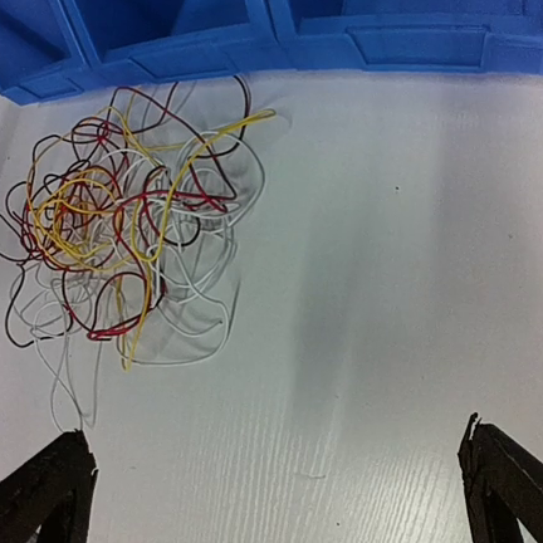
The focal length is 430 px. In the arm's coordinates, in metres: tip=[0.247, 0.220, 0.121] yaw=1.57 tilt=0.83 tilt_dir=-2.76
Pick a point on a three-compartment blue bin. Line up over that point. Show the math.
Three-compartment blue bin: pixel (84, 14)
Where the gripper would land: (371, 408)
Offset right in the image ~ -0.156 m
Offset up in the image ~ 0.252 m
Image right, in the arm's axes = (cos(yaw), sin(yaw)) = (cos(1.57), sin(1.57)) = (0.001, 1.000)
Image up, in the arm's axes = (-sin(yaw), cos(yaw)) = (-1.000, 0.001)
Move = offset right * image right + offset up * image up = -0.156 * (0.001, 1.000) + 0.252 * (-1.000, 0.001) = (-0.252, -0.156) m
Target = tip + move = (0.247, 0.220) + (-0.252, -0.156) = (-0.005, 0.064) m
Distance to move = sqrt((-0.252)**2 + (-0.156)**2) = 0.296 m
Lined up before the move (within 0.02 m)? 0.296 >= 0.02, so no
